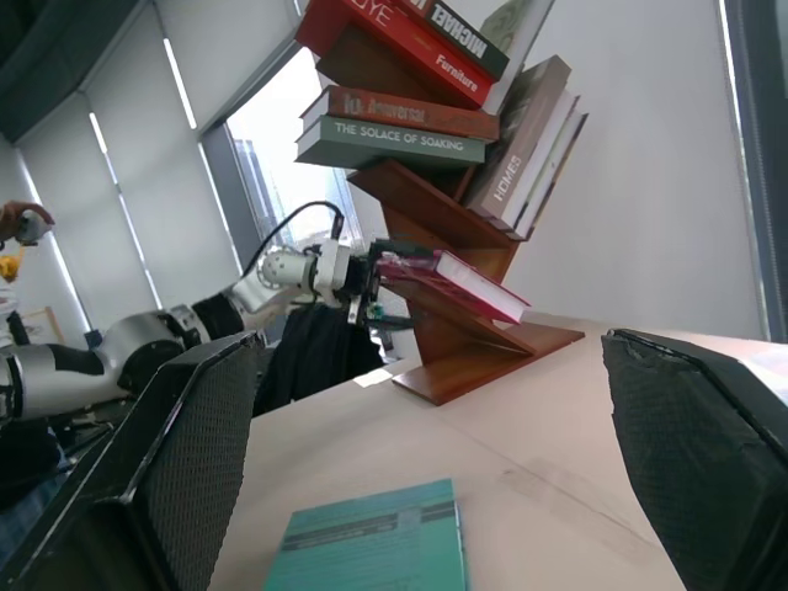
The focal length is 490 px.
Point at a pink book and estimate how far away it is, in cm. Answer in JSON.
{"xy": [445, 273], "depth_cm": 57.0}
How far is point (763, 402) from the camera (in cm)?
6.5
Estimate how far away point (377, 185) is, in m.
0.725
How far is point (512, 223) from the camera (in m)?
0.693
